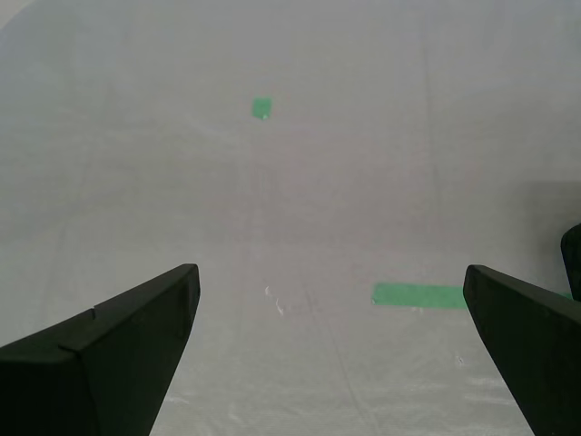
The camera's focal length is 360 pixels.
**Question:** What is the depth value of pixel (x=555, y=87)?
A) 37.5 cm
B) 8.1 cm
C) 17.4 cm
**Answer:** A

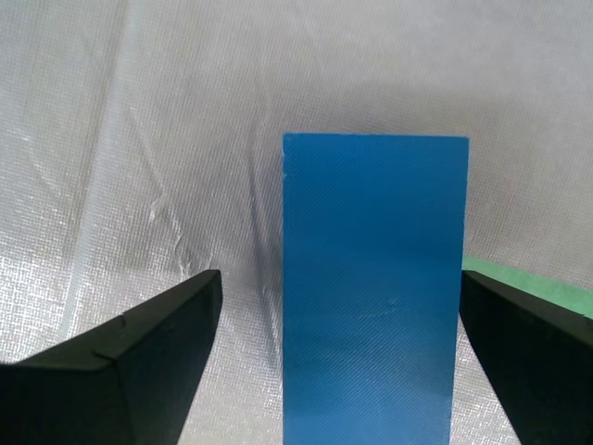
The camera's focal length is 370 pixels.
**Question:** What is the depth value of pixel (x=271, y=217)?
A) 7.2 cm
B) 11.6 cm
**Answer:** B

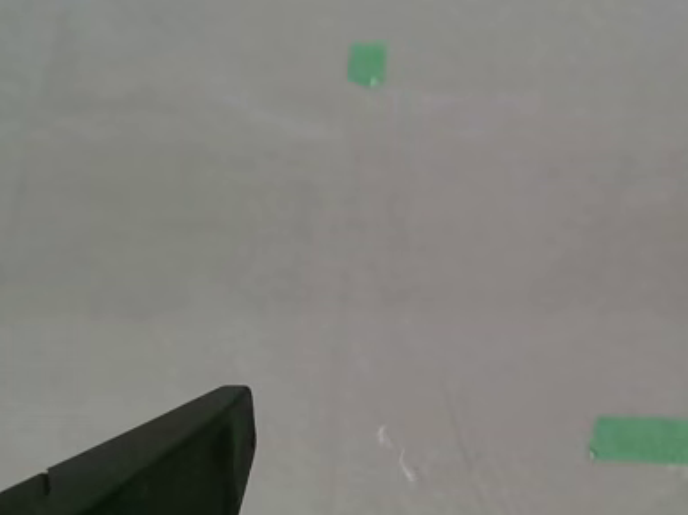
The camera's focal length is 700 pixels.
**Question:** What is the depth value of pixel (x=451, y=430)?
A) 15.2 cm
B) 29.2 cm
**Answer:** B

